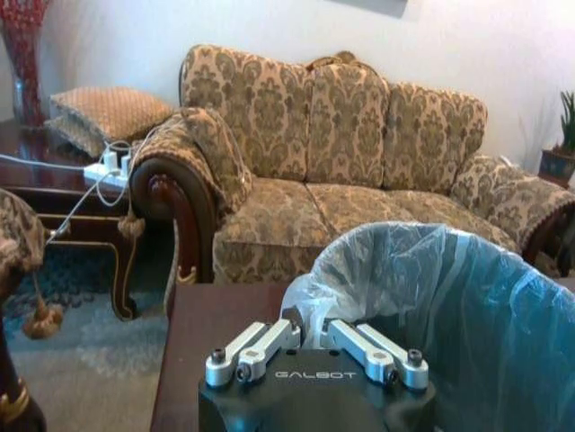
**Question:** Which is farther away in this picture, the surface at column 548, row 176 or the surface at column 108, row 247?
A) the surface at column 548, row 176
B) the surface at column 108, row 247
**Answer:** A

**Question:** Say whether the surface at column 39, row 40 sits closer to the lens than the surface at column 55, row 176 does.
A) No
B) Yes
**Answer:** A

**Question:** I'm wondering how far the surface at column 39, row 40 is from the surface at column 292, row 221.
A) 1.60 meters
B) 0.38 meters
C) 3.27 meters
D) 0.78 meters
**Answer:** A

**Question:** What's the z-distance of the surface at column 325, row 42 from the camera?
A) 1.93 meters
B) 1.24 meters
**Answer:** A

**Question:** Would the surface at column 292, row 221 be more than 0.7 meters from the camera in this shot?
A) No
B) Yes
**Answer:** B

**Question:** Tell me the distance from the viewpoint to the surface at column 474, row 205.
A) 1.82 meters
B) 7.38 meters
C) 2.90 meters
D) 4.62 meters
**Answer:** A

